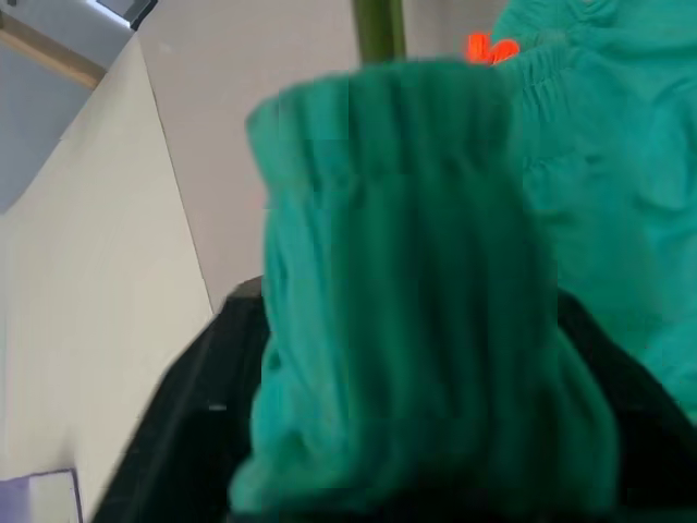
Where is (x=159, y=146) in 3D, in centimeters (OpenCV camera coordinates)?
(-18.6, -11.5, 42.5)

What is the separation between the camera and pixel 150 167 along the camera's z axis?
0.42 meters

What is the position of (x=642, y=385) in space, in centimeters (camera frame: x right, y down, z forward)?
(4.5, 1.9, 6.5)

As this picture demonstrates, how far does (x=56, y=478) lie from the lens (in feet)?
1.22

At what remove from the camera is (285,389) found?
0.197 feet

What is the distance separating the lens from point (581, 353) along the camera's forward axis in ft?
0.22

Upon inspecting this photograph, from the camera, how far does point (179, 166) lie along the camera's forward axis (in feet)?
1.30

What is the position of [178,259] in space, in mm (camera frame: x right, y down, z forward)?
(-141, -1, 359)

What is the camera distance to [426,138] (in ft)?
0.20

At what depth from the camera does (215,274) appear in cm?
32.7

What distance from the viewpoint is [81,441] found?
38.5 centimetres

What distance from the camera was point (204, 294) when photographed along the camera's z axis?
1.074ft

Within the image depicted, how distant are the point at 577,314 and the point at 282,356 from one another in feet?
0.17
